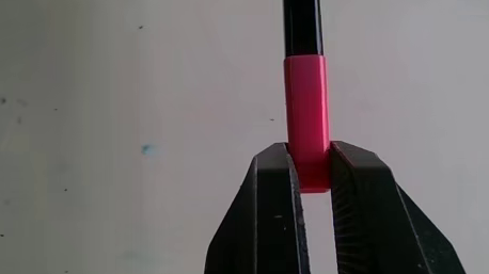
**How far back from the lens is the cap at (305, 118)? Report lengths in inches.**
3.9 in.

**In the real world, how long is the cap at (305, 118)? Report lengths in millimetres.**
It comes to about 33 mm.

